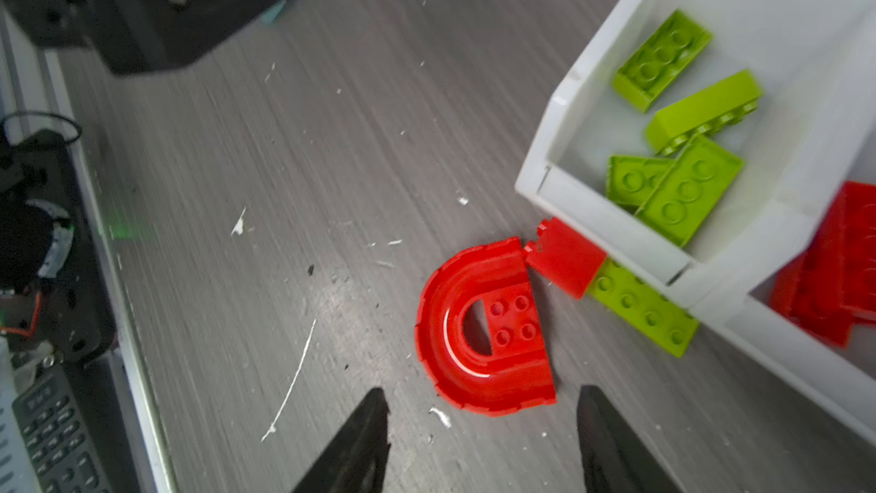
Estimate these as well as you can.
**Question:** Would the red lego near (563, 256) come within reach after the fingertips travel 10 inches straight toward it?
**Answer:** Yep.

**Question:** Should the lime green brick near (677, 42) go down or up in the frame in order to reach the red lego near (563, 256)?
**Answer:** Down.

**Question:** The lime green brick near (677, 42) to the right of the gripper?
**Answer:** Yep.

**Question:** Does a forward translation of 4 inches leave the gripper's fingertips short of the point level with the lime green brick near (677, 42)?
**Answer:** Yep.

